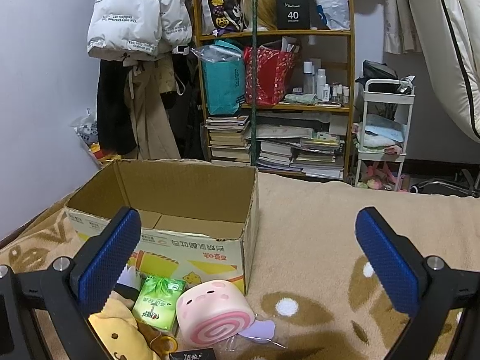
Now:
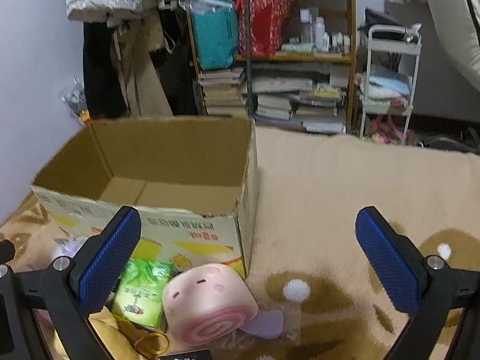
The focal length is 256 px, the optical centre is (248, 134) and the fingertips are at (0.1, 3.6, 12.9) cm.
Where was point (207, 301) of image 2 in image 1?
[215, 307]
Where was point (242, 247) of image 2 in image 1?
[244, 268]
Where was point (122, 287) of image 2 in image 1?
[141, 297]
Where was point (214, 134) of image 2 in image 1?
[222, 178]
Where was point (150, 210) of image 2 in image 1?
[175, 234]
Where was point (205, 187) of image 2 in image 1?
[212, 222]
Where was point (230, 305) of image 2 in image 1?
[233, 310]
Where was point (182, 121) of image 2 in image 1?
[194, 165]
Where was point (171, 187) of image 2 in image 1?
[182, 220]
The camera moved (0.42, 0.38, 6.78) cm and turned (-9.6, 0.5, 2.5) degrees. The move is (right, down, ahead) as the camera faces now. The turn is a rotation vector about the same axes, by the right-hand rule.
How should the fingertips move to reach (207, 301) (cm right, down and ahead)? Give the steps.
Same point in image 1: (215, 307)
Lens distortion: too large to triangulate
Depth by eye ≈ 16.7 cm
Right of the camera ≈ -3.2 cm
Down from the camera ≈ 13.0 cm
Offset = (right, down, depth) - fingertips = (-3.2, 13.0, 16.7) - (0.1, 3.6, 12.9) = (-3.3, 9.4, 3.8) cm
Between the fingers? no
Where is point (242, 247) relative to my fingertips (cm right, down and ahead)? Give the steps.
Same point in image 1: (244, 268)
Lens distortion: too large to triangulate
Depth by eye ≈ 20.7 cm
Right of the camera ≈ -0.5 cm
Down from the camera ≈ 9.8 cm
Offset = (right, down, depth) - fingertips = (-0.5, 9.8, 20.7) - (0.1, 3.6, 12.9) = (-0.6, 6.2, 7.8) cm
Between the fingers? no
